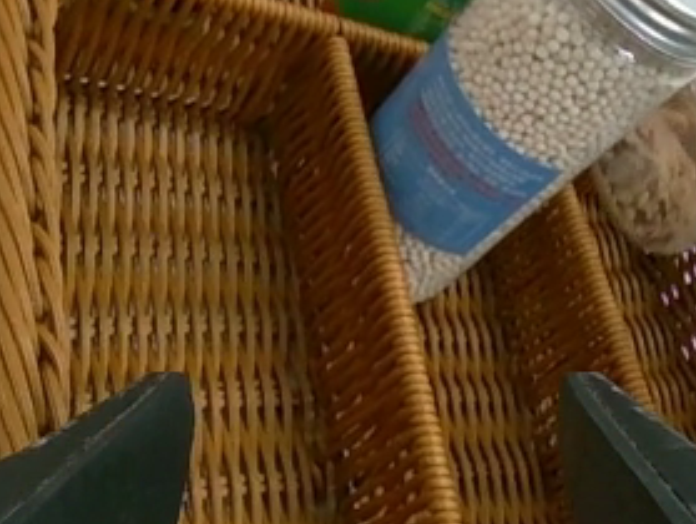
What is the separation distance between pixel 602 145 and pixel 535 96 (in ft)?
0.094

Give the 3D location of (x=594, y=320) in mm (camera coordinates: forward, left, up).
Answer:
(317, -82, -19)

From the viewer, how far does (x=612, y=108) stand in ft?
0.832

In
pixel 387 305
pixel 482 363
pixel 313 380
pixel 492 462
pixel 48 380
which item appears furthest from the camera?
pixel 482 363

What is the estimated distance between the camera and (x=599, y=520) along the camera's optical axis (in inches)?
4.49

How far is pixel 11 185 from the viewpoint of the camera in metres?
0.227

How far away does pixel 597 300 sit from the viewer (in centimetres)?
31.7

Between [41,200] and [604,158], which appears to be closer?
[41,200]

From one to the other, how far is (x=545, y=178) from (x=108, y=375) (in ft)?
0.444

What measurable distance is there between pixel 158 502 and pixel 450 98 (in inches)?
6.77

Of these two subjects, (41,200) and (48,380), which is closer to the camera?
(48,380)

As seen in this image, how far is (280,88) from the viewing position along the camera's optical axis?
0.333 m

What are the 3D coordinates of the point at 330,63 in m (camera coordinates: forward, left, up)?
(0.312, 0.005, 0.063)

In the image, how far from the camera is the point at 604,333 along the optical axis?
0.312m

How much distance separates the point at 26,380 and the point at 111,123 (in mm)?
133

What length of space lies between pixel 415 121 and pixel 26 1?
0.111 metres

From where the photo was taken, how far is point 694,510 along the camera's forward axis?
8.6 cm

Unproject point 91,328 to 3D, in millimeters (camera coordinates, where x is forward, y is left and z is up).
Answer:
(277, 72, -19)

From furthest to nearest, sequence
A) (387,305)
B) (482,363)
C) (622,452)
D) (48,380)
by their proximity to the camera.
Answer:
(482,363) > (387,305) > (48,380) > (622,452)

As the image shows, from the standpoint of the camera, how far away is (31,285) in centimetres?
21.7

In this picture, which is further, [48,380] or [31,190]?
[31,190]

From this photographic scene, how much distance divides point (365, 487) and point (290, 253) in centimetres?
8.7

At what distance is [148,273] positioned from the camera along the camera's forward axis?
29.7 centimetres
